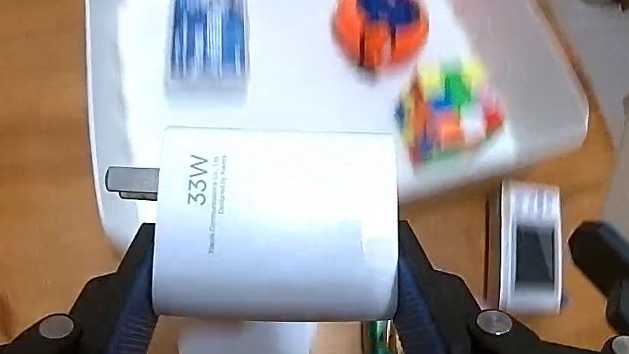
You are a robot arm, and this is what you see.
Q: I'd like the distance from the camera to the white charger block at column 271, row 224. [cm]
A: roughly 9.8cm
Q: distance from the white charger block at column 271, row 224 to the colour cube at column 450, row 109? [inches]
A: roughly 9.1in
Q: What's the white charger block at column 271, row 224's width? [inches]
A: roughly 2.0in
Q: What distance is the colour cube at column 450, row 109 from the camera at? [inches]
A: roughly 11.6in
